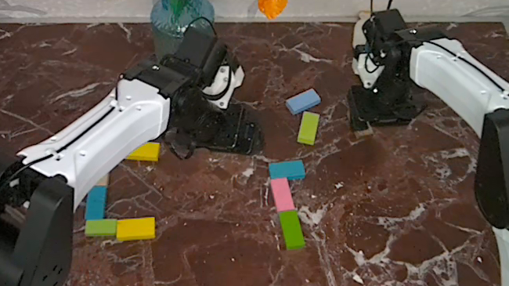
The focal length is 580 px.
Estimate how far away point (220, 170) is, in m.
1.012
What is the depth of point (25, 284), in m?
0.489
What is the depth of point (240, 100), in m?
1.108
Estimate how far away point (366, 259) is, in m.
0.907
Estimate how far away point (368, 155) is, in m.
1.033
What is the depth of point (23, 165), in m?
0.513
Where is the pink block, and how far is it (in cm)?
(283, 197), 96.2 cm
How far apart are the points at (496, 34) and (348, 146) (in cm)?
44.7
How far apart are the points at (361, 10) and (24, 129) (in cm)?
73.5
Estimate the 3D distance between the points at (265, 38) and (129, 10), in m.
0.305
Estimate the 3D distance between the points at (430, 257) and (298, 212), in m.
0.216
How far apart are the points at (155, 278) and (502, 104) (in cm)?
56.3
